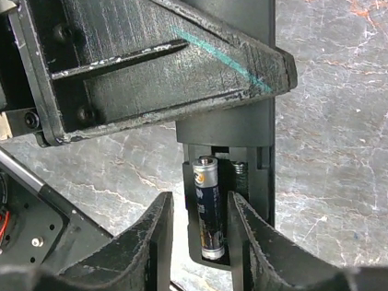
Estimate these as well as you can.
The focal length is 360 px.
what depth is the black battery at (207, 213) at
I need it in cm. Return JSON. -> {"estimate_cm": 14.0}
what's the real distance the point at (349, 29) to the black battery at (207, 213)
I need it in cm. Return JSON. -> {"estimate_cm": 25.4}
Could you estimate how far the point at (338, 103) is from the camera in cm? Return JSON. -> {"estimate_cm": 30.9}
Ranking the point at (27, 176) and the point at (230, 240) by distance from the camera, which comes out farther? Return JSON. -> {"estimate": "point at (27, 176)"}
